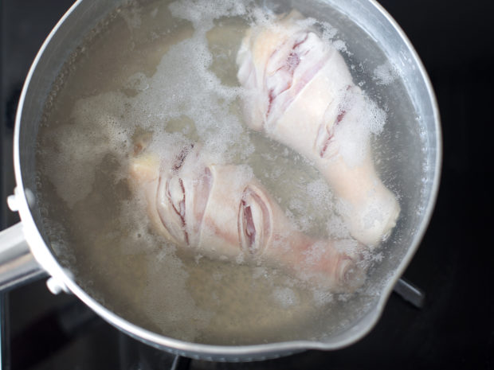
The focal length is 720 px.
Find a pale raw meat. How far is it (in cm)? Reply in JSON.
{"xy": [233, 218], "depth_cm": 32.3}
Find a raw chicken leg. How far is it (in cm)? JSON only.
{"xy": [316, 117], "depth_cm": 33.7}
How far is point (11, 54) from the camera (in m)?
0.400
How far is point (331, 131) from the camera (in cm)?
33.7
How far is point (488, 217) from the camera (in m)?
0.383
